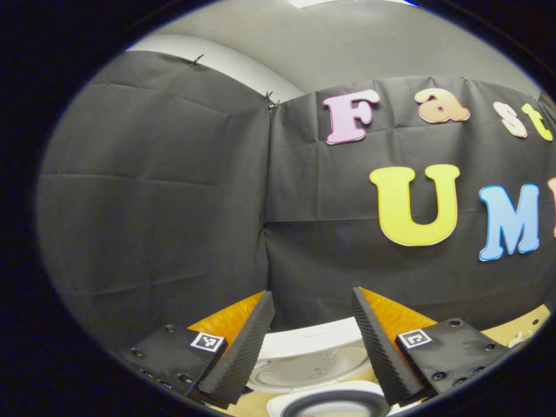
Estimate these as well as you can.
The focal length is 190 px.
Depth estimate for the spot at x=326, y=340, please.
About 15.9 centimetres.

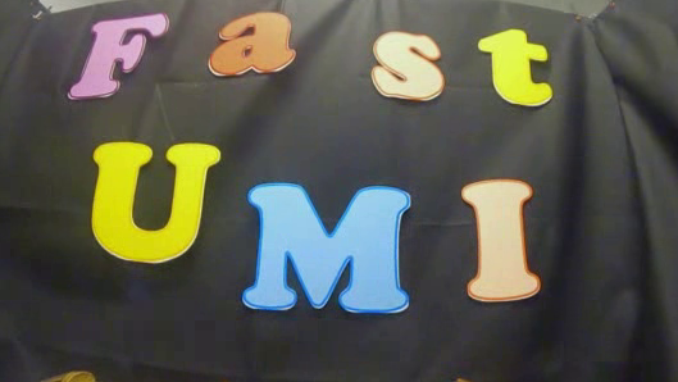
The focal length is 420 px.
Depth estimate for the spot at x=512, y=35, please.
About 110.4 centimetres.

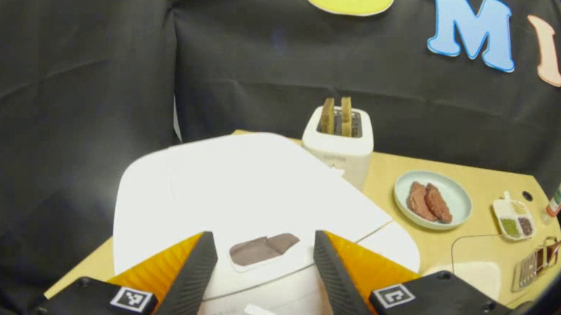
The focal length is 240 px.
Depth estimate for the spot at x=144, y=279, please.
About 8.3 centimetres.

